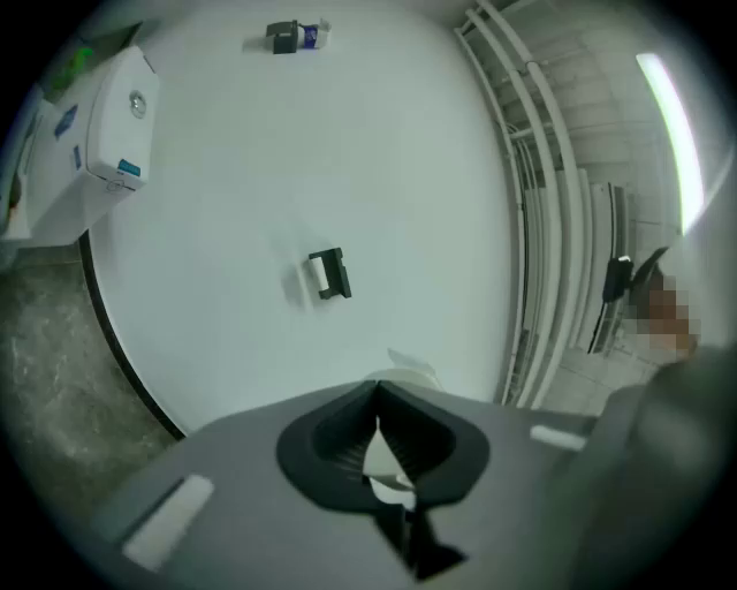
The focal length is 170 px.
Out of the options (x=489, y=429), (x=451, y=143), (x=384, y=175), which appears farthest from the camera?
(x=451, y=143)

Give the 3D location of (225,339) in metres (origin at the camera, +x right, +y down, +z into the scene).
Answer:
(-0.179, 0.055, 0.175)

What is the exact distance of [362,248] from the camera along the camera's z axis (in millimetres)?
234

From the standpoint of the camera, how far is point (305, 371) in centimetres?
22.6

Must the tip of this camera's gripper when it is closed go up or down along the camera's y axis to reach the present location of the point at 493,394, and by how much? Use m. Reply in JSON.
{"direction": "down", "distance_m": 0.347}

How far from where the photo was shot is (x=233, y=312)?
17.7 centimetres

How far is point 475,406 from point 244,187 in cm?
28.1

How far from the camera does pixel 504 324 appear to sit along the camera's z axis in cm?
47.1

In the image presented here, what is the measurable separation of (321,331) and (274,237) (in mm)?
133

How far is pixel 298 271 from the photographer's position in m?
0.204

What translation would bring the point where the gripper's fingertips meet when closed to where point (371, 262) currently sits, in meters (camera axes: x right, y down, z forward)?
(-0.006, -0.100, 0.133)

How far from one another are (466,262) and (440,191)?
15.2 centimetres

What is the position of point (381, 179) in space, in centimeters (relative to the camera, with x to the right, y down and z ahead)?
(1.7, -17.1, 22.9)

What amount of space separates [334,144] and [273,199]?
0.380 feet

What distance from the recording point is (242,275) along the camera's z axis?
17.6cm

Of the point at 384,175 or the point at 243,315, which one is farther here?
the point at 384,175

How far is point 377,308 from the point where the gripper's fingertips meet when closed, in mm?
152

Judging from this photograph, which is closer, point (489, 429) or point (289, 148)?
point (489, 429)

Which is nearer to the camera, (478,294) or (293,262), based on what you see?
(293,262)

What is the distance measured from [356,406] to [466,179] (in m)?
0.437

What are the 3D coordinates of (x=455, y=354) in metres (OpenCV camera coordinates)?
(0.199, 0.140, 0.371)

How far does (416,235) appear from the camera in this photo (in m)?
0.269

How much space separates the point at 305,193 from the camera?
0.192 m

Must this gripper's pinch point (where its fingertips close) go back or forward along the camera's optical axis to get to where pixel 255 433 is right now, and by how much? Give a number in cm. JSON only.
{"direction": "back", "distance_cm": 6.4}

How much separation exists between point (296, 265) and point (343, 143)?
18.5cm

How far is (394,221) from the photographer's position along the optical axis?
0.816ft

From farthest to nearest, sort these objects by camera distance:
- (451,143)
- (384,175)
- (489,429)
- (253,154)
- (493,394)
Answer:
(493,394) > (451,143) > (384,175) > (253,154) > (489,429)
